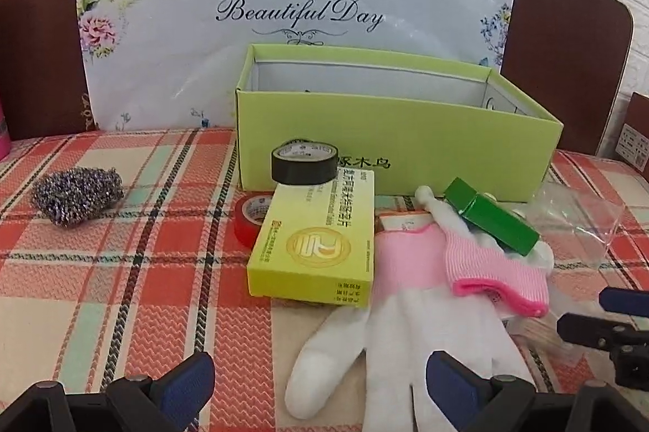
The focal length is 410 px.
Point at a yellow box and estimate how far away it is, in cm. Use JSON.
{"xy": [314, 248], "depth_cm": 22.7}
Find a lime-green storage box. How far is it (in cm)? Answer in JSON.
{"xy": [412, 118], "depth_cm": 29.7}
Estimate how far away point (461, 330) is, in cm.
20.3
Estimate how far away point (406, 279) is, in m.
0.234
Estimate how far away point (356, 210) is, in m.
0.257
